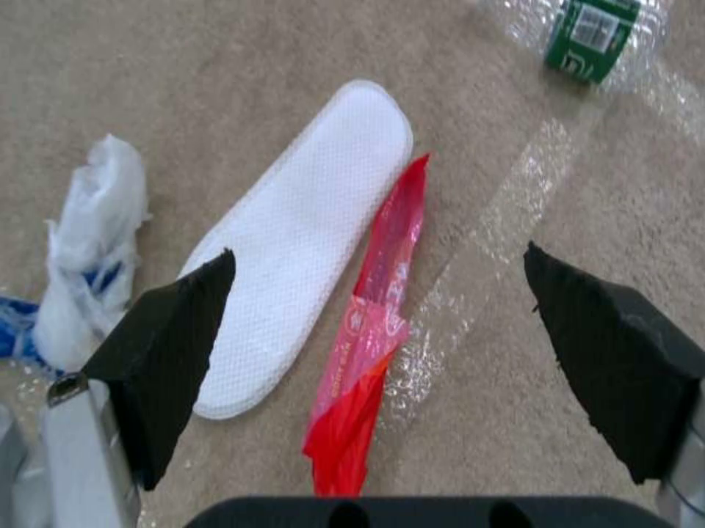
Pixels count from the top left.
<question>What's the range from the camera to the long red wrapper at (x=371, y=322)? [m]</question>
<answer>The camera is 0.273 metres from the long red wrapper at (x=371, y=322).</answer>
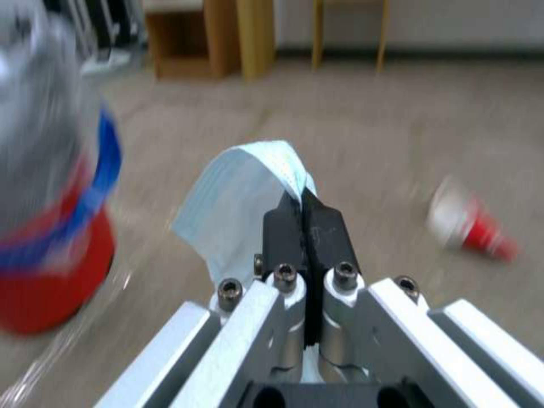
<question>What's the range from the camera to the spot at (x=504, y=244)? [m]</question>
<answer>The camera is 0.535 metres from the spot at (x=504, y=244).</answer>
